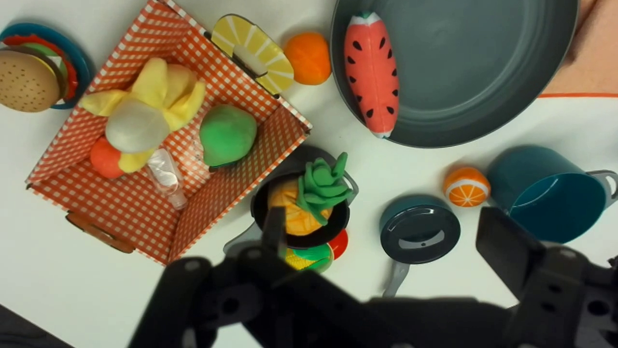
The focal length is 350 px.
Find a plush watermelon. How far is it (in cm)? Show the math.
Position in the image: (368, 50)
Edges: (348, 79), (396, 71)
Span in pixels = √((396 − 348)² + (79 − 71)²) = 49 px
Real span ≈ 5.2 cm
Distance from the camera = focal length × real span / span in pixels = 350 × 5.2 / 49 = 37.1 cm
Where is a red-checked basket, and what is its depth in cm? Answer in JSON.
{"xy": [119, 209], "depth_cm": 43.3}
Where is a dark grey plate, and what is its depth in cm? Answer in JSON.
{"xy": [479, 49], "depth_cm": 40.3}
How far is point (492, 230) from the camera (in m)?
0.145
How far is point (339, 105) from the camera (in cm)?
44.0
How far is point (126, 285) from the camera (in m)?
0.599
